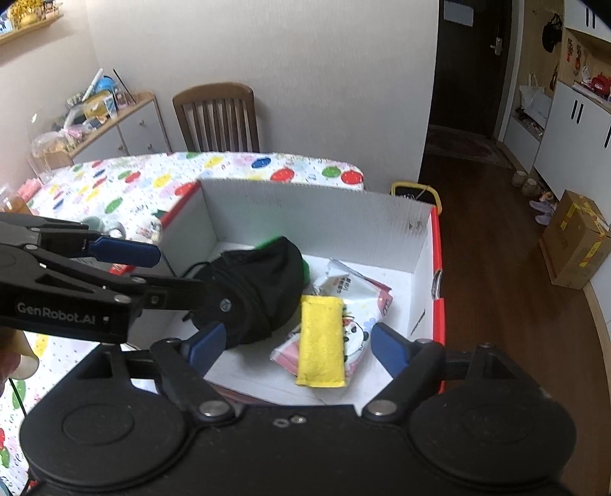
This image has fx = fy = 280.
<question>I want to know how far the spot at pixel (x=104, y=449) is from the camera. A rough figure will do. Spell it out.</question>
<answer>four centimetres</answer>
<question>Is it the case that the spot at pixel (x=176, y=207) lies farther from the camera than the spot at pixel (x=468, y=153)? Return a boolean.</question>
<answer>false</answer>
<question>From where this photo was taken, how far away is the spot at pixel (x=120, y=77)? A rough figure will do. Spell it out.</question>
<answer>one hundred three centimetres</answer>
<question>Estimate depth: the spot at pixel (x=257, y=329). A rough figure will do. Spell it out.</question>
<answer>twenty-four centimetres</answer>
